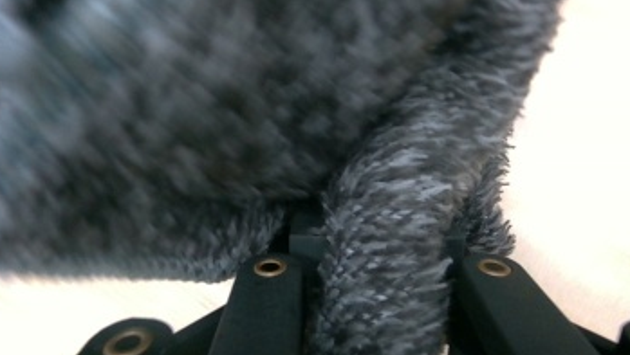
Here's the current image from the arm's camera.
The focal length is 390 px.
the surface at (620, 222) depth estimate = 126 millimeters
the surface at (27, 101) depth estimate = 64 millimeters
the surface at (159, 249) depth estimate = 85 millimeters
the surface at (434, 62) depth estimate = 72 millimeters
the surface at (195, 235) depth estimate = 86 millimeters
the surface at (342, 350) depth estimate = 69 millimeters
